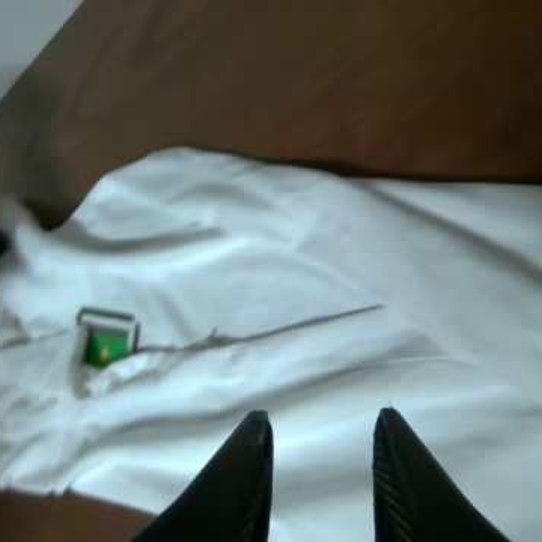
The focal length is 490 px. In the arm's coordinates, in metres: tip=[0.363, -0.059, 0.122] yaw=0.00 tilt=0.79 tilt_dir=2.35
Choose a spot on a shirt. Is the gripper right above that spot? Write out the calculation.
Shirt: pixel (479, 347)
Where the gripper would land: (505, 383)
Offset right in the picture ~ -0.009 m
Offset up in the picture ~ 0.014 m
Picture right, in the arm's axes = (cos(yaw), sin(yaw)) = (cos(0.00), sin(0.00)) = (1.000, 0.000)
Picture up, in the arm's axes = (-sin(yaw), cos(yaw)) = (0.000, 1.000)
Move = offset right * picture right + offset up * picture up = -0.009 * (1.000, 0.000) + 0.014 * (0.000, 1.000) = (-0.009, 0.014) m
New position = tip + move = (0.363, -0.059) + (-0.009, 0.014) = (0.354, -0.045) m
Length of the move = sqrt((-0.009)**2 + 0.014**2) = 0.017 m
Lined up (within 0.02 m)? 0.017 < 0.02, so yes
